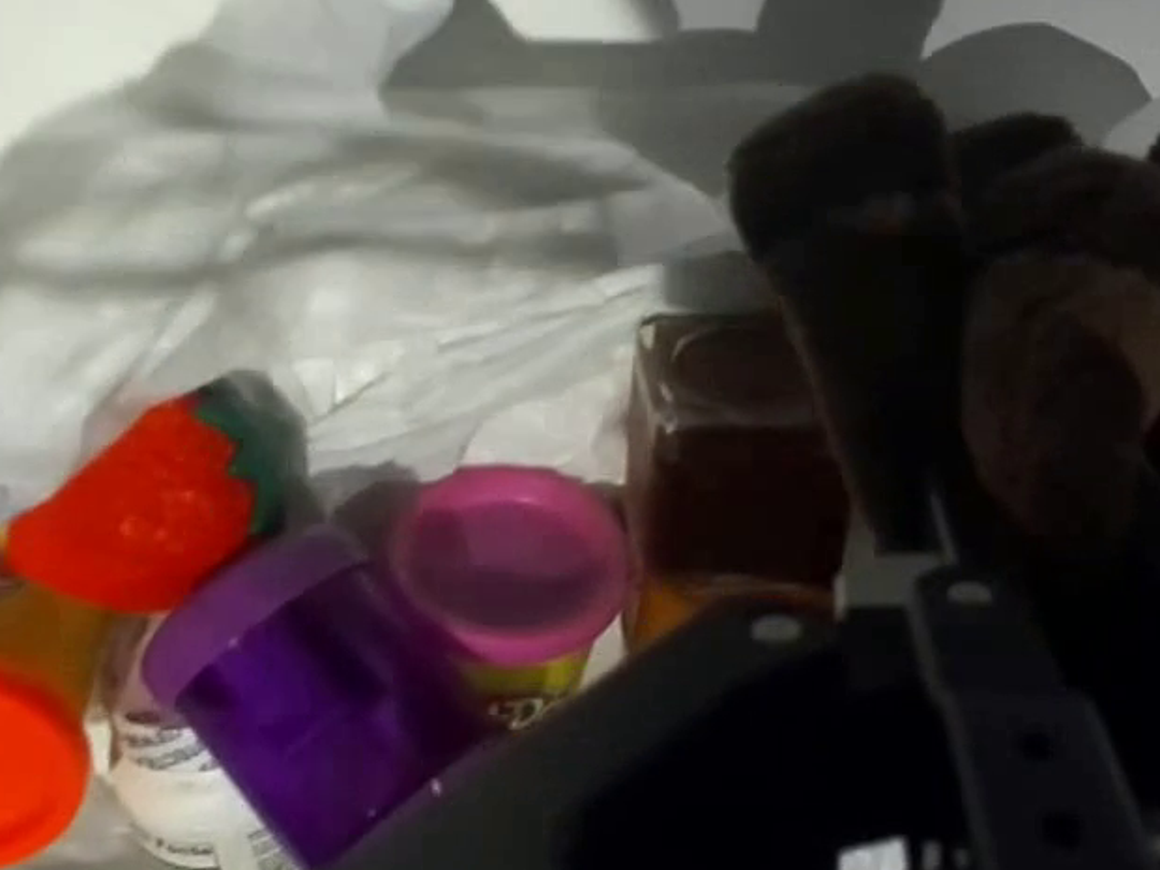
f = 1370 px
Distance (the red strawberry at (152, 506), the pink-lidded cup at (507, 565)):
69 millimetres
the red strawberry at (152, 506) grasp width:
31 millimetres
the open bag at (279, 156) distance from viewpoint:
234 millimetres
